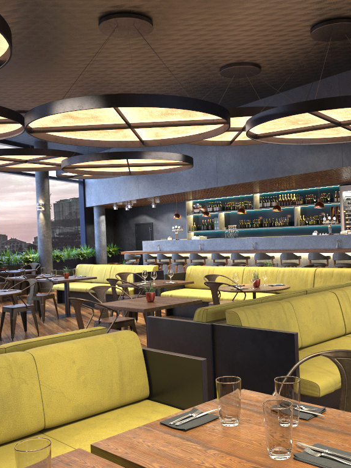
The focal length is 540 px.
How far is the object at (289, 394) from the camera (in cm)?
213.3
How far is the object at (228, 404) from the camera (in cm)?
216.8
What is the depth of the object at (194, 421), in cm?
224.3
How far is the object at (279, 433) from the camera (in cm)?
183.7
